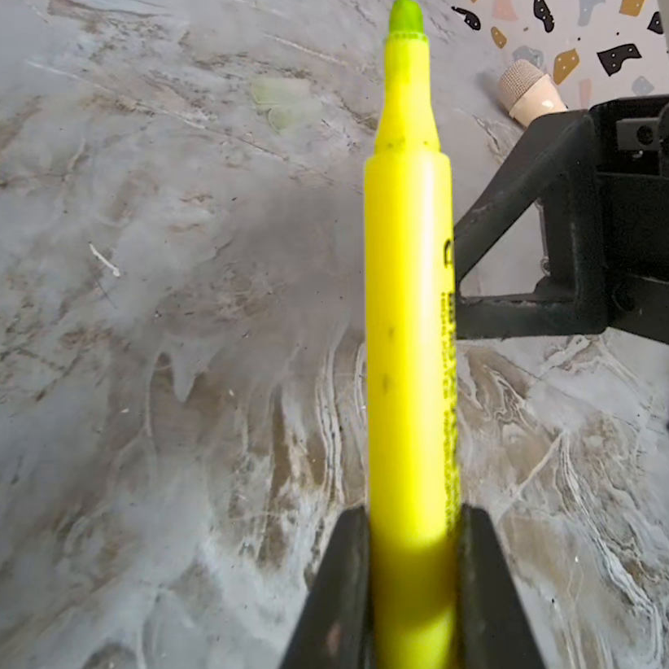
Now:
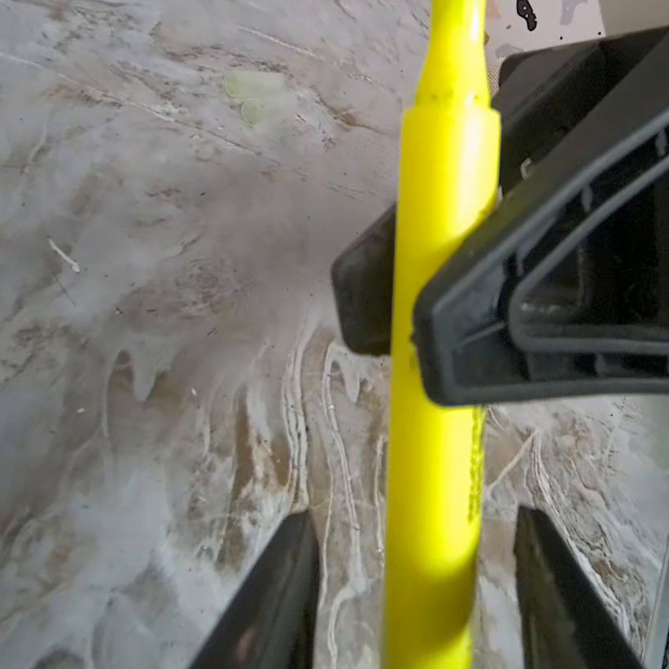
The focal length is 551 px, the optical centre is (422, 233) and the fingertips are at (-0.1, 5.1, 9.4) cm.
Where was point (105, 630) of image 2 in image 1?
[154, 624]
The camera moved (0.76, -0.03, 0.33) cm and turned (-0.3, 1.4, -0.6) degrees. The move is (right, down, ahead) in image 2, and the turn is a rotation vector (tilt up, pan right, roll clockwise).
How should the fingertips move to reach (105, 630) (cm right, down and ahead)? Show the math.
In image 1: (154, 624)
Lens distortion: small
With the camera's turn undone = (154, 624) rotated by (0.3, -1.4, 0.6) degrees = (134, 622)
Shift in x = 134 - 105 = 29 px
Pixels from centre = 134 - 422 = -288 px
Depth = (focal length × move right - pixels from centre × move ahead) / shift = (551 × 0.76 - (-288) × 0.33) / 29 = (418.76 - (-95.04)) / 29 = 513.8 / 29 = 17.7 cm
Right of the camera ≈ -10.2 cm
Down from the camera ≈ 11.9 cm
From the fingertips = (right, down, depth) - fingertips = (-10.2, 11.9, 17.7) - (-0.1, 5.1, 9.4) = (-10.1, 6.8, 8.3) cm
Between the fingers? no
